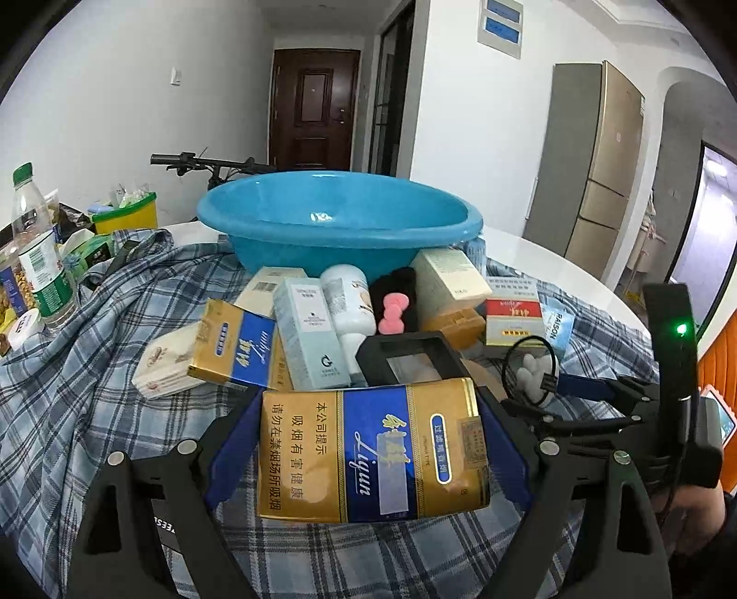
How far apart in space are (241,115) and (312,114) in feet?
5.456

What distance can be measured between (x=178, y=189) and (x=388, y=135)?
6.075 feet

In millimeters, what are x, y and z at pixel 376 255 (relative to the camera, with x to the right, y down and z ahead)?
(7, -45, 226)

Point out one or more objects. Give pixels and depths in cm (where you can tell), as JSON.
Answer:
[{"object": "white bottle", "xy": [348, 304], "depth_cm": 19.5}, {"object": "blue basin", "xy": [339, 221]}, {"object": "yellow tub", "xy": [125, 217]}, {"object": "water bottle", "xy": [39, 254]}]

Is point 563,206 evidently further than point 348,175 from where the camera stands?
Yes

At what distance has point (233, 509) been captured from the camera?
0.122 metres

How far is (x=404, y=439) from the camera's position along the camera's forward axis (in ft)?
0.302

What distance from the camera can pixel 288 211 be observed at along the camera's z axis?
423 millimetres

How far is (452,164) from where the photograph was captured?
58.00 inches

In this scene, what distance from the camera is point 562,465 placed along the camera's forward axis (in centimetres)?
5.8

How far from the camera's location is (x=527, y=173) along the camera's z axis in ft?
5.018

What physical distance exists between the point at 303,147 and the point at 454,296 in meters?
4.097

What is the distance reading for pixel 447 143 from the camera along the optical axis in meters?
1.390

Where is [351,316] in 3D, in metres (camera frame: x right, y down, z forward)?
(-0.011, 0.004, 0.192)

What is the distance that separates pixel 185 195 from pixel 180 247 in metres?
1.253

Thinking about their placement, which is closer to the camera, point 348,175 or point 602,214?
point 348,175

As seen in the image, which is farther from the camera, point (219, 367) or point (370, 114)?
point (370, 114)

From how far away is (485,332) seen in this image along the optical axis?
230 millimetres
